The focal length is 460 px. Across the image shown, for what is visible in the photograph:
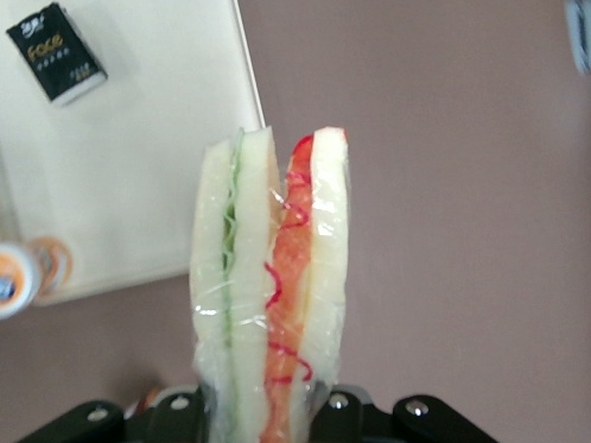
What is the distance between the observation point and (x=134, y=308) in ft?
1.457

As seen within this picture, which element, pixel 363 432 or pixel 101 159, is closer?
pixel 363 432

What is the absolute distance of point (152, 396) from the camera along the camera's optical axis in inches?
17.47

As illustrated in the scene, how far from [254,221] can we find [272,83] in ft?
1.108

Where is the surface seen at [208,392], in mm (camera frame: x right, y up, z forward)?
(-23, -45, 121)

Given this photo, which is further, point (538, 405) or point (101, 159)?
point (538, 405)

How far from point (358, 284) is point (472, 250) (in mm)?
123

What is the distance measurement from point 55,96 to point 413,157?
339 mm

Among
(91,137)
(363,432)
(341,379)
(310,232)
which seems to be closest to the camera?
(363,432)

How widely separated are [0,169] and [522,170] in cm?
51.2

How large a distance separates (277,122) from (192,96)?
8.4 cm

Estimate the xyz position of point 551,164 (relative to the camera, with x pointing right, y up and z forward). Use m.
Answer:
(0.266, 0.060, 0.469)

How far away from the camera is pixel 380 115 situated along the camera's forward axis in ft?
1.483

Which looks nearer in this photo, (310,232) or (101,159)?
(310,232)

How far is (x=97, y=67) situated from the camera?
1.317 feet

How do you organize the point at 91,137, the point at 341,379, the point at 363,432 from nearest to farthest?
1. the point at 363,432
2. the point at 91,137
3. the point at 341,379

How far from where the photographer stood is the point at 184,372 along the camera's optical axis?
1.481 ft

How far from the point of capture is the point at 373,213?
45.7 cm

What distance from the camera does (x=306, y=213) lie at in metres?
0.132

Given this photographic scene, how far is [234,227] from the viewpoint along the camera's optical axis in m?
0.131

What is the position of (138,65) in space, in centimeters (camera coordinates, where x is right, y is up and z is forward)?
(-14.9, 14.8, 42.9)

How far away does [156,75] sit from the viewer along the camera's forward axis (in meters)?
0.431

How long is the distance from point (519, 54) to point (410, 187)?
0.587ft
